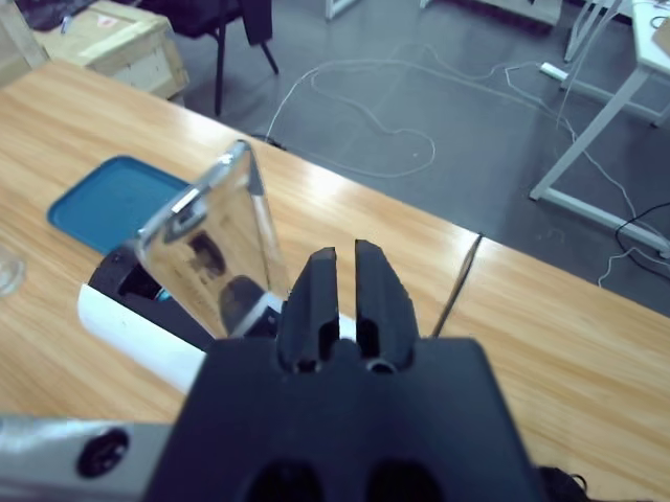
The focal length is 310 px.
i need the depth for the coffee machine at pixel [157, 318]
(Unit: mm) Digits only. 206
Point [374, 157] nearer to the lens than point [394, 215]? No.
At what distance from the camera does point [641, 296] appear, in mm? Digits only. 1404
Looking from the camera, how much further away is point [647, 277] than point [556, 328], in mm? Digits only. 994
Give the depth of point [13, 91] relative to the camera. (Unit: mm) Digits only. 631
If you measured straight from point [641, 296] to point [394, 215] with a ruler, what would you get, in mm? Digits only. 1559
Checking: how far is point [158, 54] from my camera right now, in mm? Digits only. 1156
